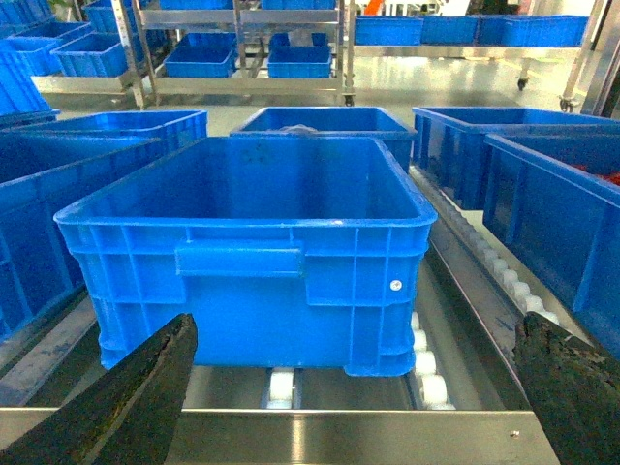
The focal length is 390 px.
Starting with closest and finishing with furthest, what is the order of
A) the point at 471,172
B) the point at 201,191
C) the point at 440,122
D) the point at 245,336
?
the point at 245,336 < the point at 201,191 < the point at 471,172 < the point at 440,122

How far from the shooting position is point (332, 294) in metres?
0.338

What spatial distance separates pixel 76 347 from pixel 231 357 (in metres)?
0.165

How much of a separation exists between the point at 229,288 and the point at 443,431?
0.213m

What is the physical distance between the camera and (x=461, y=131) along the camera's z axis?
77.1 cm

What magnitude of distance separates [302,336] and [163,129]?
652mm

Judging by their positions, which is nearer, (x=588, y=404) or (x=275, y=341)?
(x=588, y=404)

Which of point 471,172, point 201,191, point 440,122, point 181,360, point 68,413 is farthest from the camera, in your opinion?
point 440,122

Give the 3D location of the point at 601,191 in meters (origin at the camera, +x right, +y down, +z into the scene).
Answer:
(0.306, -0.054, 0.415)

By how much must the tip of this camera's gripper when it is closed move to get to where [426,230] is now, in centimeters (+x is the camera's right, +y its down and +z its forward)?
(8.0, -3.2, 21.4)

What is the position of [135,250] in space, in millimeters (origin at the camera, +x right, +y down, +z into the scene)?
(-151, 8, 324)

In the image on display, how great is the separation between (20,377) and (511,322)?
498 mm

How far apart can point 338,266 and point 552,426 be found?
24.3 cm

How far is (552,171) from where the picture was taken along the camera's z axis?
1.647 feet

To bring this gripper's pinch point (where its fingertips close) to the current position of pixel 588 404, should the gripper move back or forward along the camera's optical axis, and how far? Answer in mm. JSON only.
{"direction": "back", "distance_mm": 25}

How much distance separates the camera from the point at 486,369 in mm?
415

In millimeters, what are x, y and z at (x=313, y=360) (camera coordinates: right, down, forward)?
(-3, 116, 375)

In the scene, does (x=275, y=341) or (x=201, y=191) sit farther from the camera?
(x=201, y=191)

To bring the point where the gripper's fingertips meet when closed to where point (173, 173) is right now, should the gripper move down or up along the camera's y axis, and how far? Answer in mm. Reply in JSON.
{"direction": "up", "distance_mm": 120}

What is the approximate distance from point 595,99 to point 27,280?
3.973 ft

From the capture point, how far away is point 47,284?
1.558 ft

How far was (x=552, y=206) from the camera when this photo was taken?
1.707 ft

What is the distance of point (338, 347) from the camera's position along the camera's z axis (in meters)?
0.366

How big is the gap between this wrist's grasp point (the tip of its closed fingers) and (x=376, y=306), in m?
0.248

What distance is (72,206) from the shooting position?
0.349 m

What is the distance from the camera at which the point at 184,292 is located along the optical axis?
0.338 meters

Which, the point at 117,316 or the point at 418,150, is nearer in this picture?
the point at 117,316
